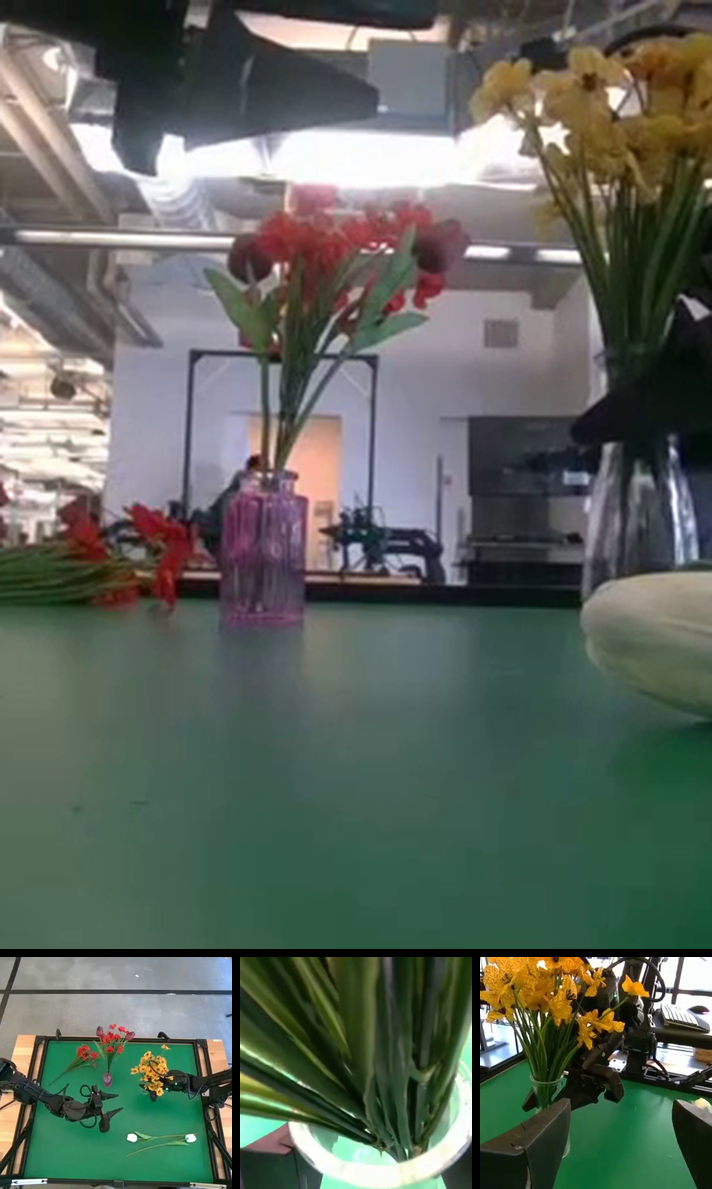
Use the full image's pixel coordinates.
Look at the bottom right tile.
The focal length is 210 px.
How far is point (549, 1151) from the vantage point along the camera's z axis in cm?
8.3

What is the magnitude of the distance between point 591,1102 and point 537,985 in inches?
6.23

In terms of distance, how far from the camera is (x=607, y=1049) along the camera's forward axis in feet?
1.058

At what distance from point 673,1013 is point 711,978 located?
2514 millimetres

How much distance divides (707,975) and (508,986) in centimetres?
338.7

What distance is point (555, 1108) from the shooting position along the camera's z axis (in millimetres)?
94

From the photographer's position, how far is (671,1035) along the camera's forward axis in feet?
2.826

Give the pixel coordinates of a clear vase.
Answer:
(547,1096)

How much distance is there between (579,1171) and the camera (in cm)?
32.5

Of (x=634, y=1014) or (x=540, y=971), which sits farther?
(x=634, y=1014)

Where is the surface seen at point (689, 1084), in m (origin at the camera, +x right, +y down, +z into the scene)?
(0.247, 0.032, 0.549)

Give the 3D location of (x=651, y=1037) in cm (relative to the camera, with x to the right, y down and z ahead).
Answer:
(13.4, -8.5, 50.7)

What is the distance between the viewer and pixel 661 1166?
338 mm

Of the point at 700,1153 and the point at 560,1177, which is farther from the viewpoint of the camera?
the point at 560,1177

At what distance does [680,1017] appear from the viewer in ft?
2.952

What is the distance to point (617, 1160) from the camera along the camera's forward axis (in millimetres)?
346

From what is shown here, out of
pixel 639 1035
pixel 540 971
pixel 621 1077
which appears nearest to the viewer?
pixel 540 971

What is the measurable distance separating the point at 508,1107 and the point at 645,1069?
37.7cm
